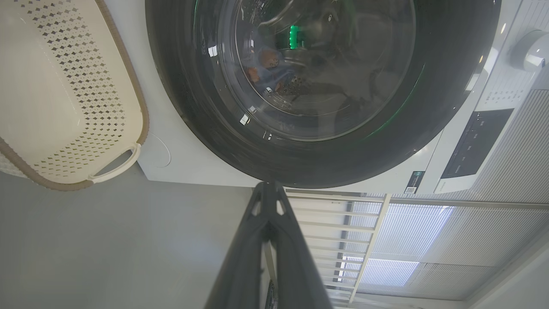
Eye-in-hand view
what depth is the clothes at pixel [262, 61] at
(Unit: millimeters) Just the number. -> 351
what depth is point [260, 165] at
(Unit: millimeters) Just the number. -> 396
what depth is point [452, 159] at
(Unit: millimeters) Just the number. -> 388
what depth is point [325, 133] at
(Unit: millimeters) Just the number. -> 377
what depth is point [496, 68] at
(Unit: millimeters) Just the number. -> 291
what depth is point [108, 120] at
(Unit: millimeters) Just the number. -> 400
